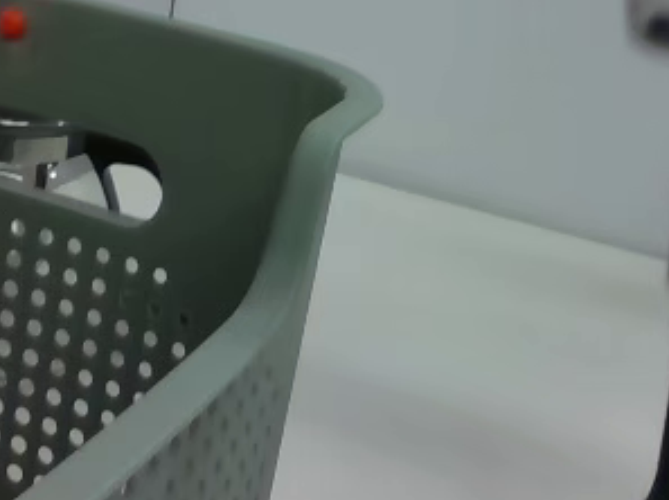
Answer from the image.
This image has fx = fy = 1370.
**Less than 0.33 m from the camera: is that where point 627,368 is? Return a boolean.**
False

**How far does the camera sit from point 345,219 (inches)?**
32.9

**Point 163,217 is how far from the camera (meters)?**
0.399

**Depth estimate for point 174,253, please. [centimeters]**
39.9

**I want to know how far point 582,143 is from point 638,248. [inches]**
3.0

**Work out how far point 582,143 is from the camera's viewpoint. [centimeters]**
87.2

